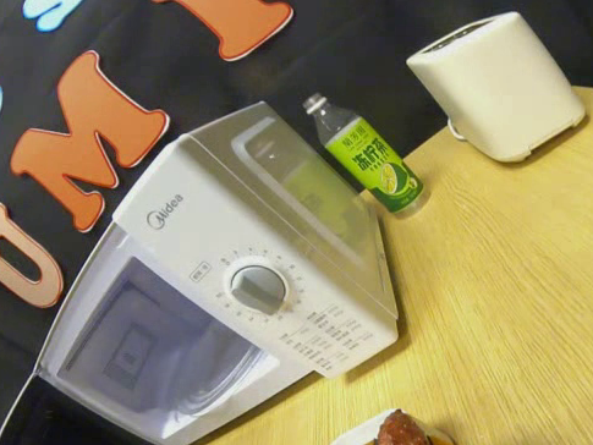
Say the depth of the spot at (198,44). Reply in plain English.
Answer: The distance from the camera to the spot at (198,44) comes out to 689 mm.
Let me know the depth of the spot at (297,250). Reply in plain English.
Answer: The spot at (297,250) has a depth from the camera of 257 mm.
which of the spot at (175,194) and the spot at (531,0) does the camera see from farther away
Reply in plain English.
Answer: Of the spot at (175,194) and the spot at (531,0), the one sitting further away is the spot at (531,0).
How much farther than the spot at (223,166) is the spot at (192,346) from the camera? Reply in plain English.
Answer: Relative to the spot at (223,166), the spot at (192,346) is further back by 302 mm.
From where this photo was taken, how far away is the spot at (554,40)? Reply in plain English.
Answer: The camera sees the spot at (554,40) at a depth of 569 mm.
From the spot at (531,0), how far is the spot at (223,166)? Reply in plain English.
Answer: Going straight from the spot at (531,0) to the spot at (223,166) covers 713 mm.
